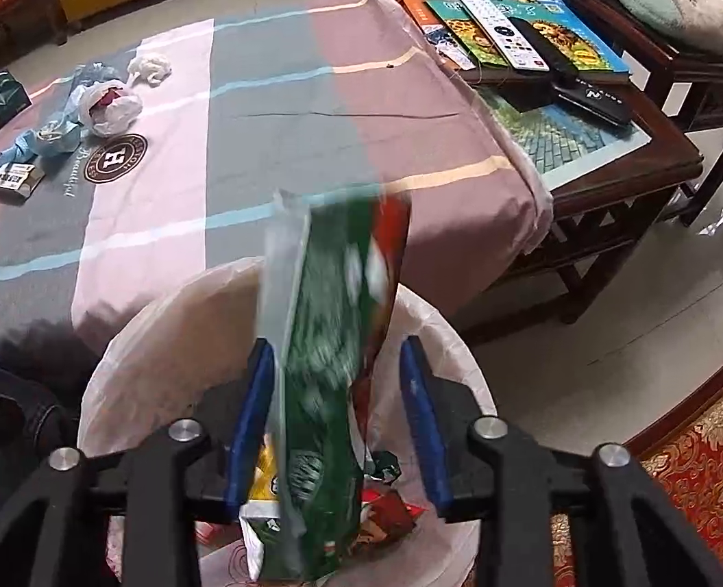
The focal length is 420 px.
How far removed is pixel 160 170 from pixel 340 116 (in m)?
0.19

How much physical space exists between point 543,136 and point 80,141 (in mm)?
546

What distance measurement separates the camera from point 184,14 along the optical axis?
1.64 meters

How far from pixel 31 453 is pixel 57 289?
0.15 meters

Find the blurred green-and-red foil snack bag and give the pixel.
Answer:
(333, 346)

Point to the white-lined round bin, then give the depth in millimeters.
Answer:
(127,339), 275 millimeters

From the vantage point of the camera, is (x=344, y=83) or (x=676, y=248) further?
(x=676, y=248)

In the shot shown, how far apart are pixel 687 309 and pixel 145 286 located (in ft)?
3.49

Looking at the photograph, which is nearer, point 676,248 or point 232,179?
point 232,179

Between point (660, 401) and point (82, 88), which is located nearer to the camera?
point (82, 88)

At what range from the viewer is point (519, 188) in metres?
0.35

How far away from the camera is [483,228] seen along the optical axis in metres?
0.34

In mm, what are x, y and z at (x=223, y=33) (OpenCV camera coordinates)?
(-209, -388, 525)

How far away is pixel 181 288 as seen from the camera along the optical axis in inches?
11.50

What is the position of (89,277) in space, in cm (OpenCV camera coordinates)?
(-23.7, -0.8, 31.4)

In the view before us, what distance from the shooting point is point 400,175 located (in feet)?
1.18

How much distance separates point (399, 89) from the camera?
42.5cm

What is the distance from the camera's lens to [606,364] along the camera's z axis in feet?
2.42

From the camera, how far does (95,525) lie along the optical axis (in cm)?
6.1
